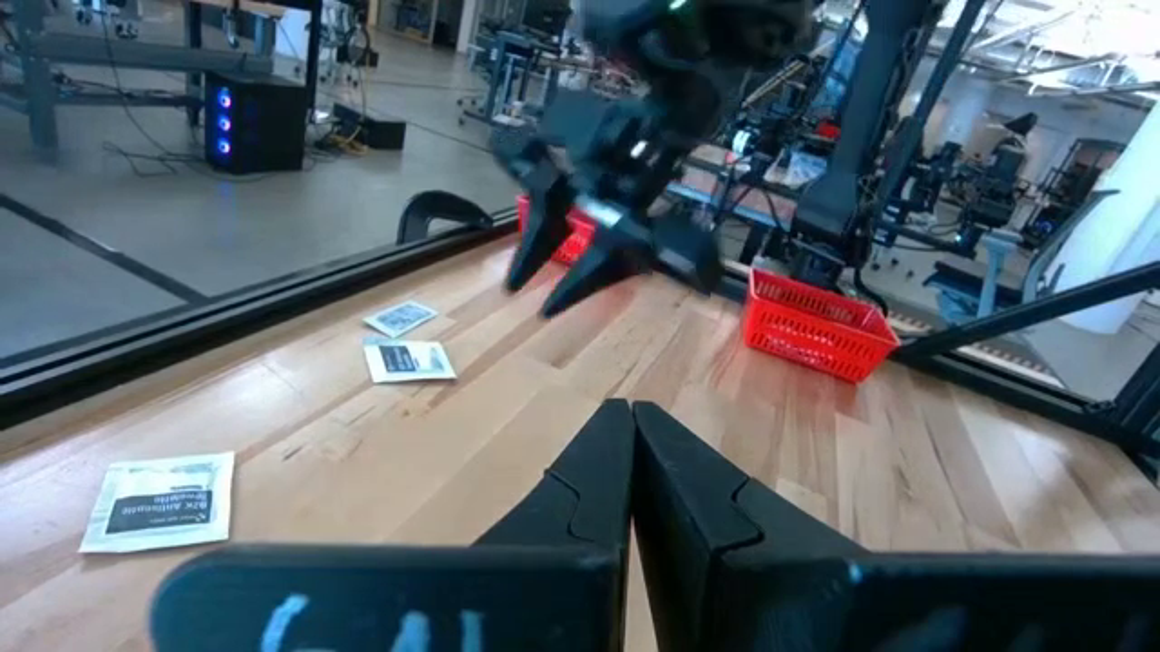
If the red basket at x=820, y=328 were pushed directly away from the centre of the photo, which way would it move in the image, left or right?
right
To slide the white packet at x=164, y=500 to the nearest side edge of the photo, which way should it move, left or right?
left
